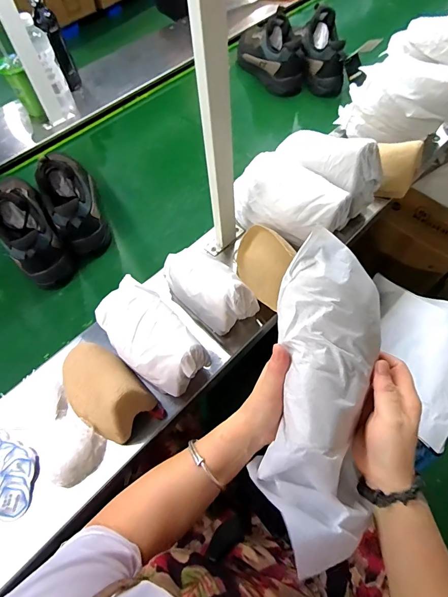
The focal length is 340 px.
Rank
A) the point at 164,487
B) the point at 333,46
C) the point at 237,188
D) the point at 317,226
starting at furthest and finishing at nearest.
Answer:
the point at 333,46
the point at 237,188
the point at 317,226
the point at 164,487

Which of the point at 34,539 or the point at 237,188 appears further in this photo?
the point at 237,188

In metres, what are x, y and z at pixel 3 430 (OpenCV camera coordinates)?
(-0.348, 0.208, 0.543)

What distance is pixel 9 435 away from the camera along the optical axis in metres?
0.540

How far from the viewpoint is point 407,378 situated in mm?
347

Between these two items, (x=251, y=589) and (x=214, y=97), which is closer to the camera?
(x=251, y=589)

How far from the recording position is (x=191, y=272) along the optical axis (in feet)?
1.939

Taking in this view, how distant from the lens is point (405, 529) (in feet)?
1.028

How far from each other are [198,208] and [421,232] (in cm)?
80.3

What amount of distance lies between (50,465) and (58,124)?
882 mm

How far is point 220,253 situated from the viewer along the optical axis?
0.705 metres

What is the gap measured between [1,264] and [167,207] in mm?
386

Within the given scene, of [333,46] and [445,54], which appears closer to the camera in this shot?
[445,54]

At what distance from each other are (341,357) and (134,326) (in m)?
0.305

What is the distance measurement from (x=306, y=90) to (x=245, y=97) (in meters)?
0.179

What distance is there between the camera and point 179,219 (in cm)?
79.0

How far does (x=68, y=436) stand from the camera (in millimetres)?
501

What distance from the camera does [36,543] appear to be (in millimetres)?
462

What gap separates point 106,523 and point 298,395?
25.7cm

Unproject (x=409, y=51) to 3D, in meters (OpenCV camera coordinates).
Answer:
(0.405, -0.540, 0.753)

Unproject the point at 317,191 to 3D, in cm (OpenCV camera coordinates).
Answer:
(15.8, -18.2, 58.2)

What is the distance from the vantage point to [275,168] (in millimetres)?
626

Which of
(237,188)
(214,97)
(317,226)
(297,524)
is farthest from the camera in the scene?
(237,188)
